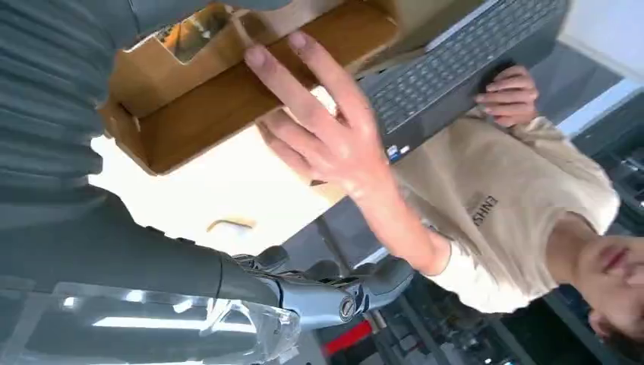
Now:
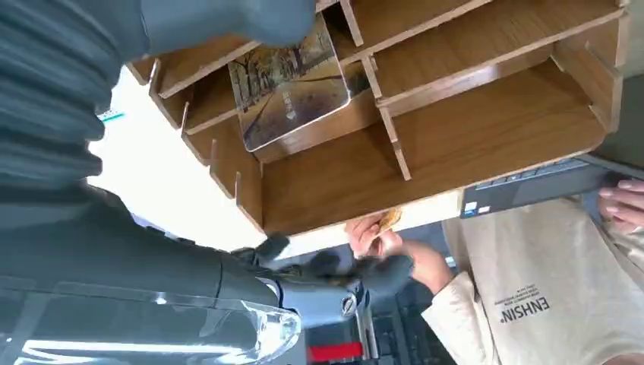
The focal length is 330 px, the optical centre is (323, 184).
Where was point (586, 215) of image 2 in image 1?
[491, 126]
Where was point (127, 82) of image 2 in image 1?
hidden
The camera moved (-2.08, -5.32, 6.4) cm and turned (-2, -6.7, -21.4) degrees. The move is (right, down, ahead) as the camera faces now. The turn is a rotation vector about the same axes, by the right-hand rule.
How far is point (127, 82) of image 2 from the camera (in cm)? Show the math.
Match in image 1: hidden, so can't triangulate
Estimated depth ≈ 22.5 cm
